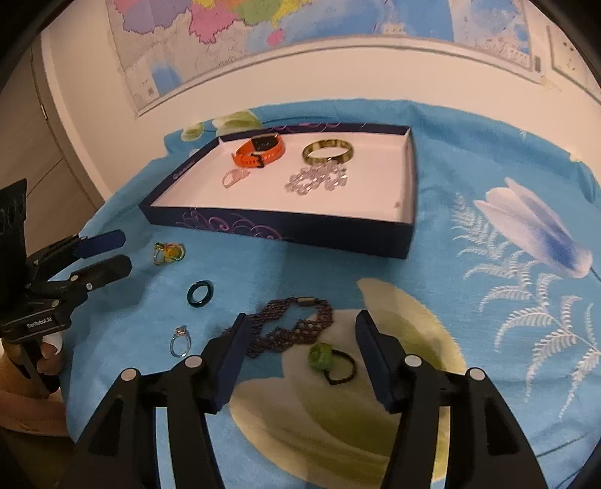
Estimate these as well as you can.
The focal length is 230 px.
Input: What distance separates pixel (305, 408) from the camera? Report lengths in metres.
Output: 0.100 metres
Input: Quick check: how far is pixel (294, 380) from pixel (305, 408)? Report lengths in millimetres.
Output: 17 millimetres
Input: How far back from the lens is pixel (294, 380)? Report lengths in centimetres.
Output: 11.2 centimetres
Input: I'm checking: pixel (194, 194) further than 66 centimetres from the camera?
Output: no
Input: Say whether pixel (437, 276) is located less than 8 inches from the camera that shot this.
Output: yes
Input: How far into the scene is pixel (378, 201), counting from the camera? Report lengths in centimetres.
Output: 18.7 centimetres
